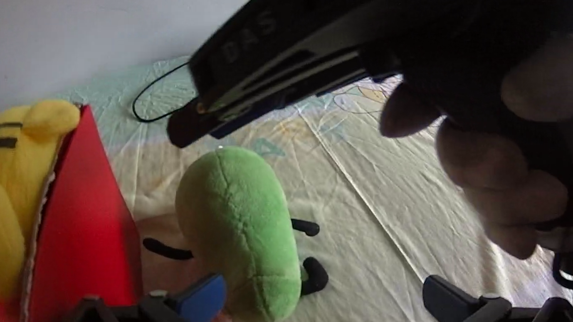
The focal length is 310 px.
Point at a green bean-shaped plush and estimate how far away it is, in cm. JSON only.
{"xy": [238, 233], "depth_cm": 17.2}
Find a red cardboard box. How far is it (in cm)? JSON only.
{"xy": [85, 212], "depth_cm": 11.9}
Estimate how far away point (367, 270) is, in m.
0.232
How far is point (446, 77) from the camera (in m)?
0.083
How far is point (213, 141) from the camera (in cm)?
32.2
